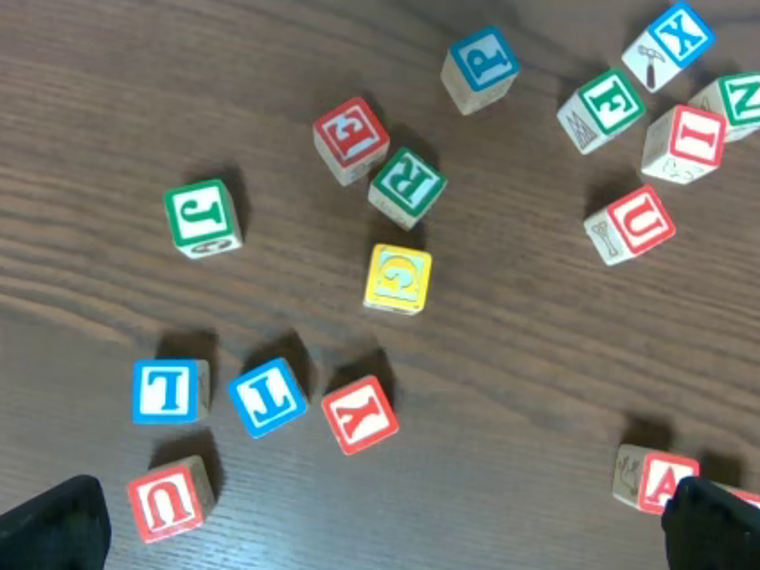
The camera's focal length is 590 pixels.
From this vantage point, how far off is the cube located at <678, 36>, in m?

I'd say 0.319 m.

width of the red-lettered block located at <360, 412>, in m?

Just about 0.030 m.

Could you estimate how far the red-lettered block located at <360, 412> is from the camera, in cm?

That's 28.6 cm.

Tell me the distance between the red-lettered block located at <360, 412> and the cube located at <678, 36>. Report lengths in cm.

Close to 26.7 cm.

